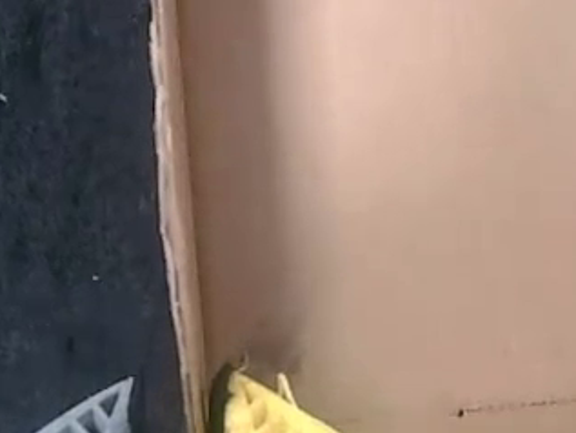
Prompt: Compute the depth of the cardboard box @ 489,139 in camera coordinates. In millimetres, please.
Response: 169 millimetres

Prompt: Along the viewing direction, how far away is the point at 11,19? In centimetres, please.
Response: 16 centimetres

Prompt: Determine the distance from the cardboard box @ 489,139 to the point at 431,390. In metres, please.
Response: 0.05 metres

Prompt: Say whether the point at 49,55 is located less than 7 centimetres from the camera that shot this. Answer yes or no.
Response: No

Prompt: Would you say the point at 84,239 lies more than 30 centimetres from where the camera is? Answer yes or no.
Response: No

